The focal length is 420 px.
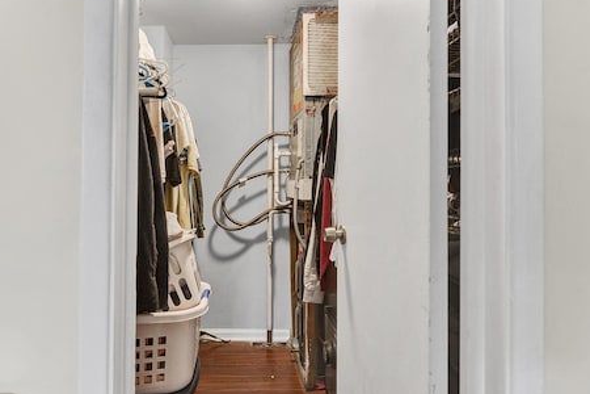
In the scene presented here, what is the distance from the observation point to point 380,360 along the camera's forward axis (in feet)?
3.13

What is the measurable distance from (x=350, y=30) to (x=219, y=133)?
6.91 feet

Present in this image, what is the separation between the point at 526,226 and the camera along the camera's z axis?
26.6 inches

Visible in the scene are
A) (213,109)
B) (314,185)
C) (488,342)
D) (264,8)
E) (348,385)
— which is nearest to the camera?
(488,342)

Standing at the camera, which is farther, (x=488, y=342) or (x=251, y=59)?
(x=251, y=59)

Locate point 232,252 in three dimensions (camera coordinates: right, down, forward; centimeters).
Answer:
(-48, 43, 320)

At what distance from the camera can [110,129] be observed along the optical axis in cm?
73

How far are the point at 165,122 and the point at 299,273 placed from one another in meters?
1.33

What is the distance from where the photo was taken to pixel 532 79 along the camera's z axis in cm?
68

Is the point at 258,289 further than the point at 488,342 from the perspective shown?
Yes

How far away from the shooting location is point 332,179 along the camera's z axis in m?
1.88

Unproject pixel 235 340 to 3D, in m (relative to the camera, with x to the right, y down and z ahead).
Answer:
(-0.45, 1.08, 3.14)

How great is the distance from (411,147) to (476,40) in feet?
0.65

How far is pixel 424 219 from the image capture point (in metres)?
0.74

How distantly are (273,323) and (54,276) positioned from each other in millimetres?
2578

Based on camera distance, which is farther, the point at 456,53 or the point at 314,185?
the point at 314,185

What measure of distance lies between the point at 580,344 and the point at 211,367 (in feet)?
7.71

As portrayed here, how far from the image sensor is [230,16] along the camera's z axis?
2743 mm

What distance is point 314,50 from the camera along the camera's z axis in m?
2.51

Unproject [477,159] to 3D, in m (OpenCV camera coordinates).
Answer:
(0.29, -0.06, 0.71)

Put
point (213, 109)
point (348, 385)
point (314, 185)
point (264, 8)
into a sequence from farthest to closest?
1. point (213, 109)
2. point (264, 8)
3. point (314, 185)
4. point (348, 385)

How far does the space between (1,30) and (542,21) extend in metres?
0.91

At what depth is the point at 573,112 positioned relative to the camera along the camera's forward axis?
2.21 feet
